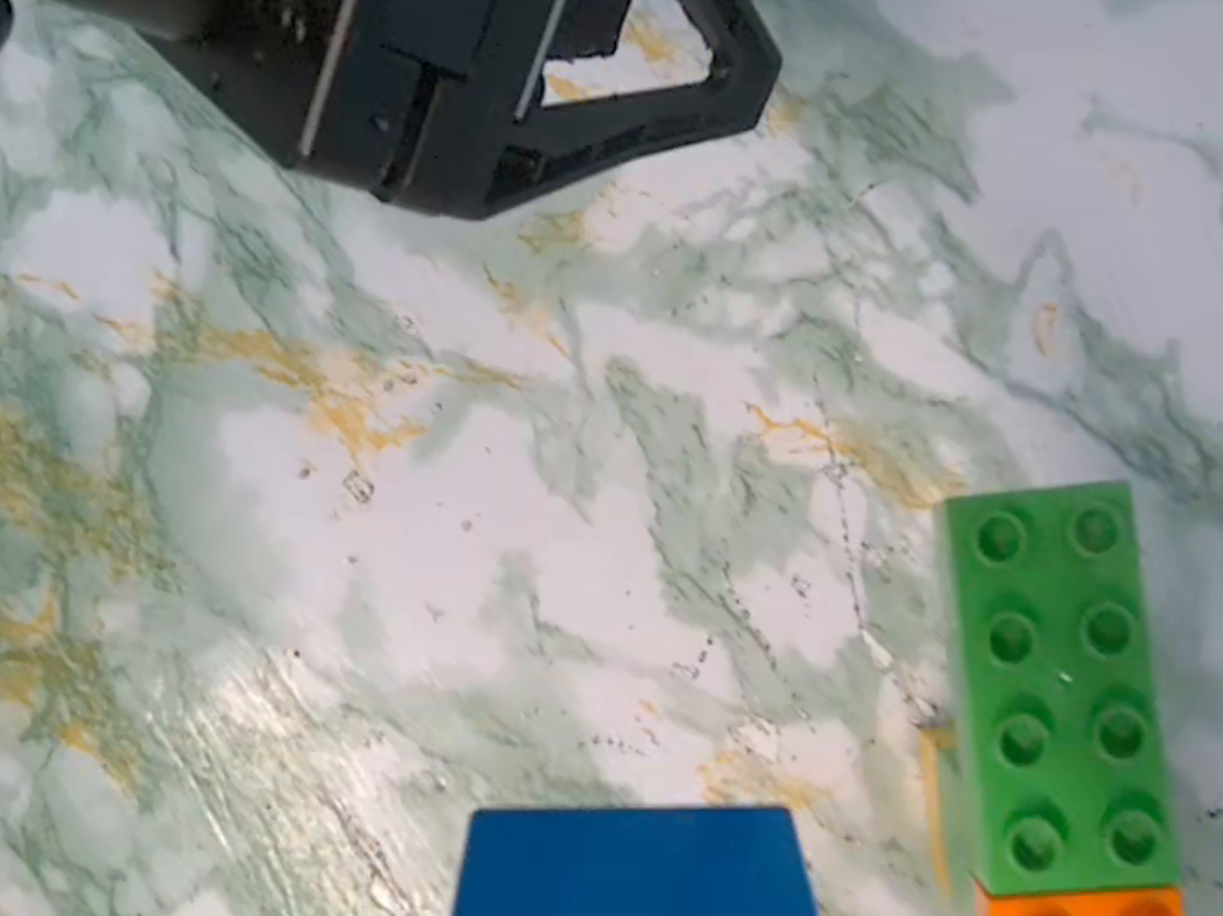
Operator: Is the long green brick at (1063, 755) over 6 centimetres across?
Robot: No.
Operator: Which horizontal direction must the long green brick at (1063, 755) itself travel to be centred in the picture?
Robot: Left.
